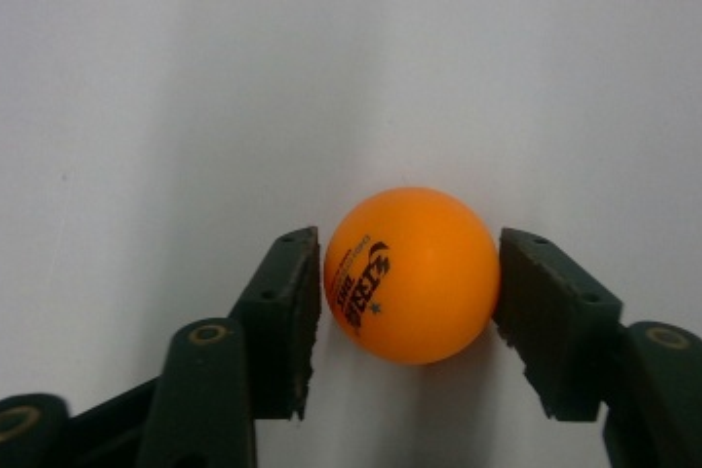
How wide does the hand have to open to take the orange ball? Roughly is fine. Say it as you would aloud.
thirty-four millimetres
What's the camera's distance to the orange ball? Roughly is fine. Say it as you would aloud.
seventy-five millimetres
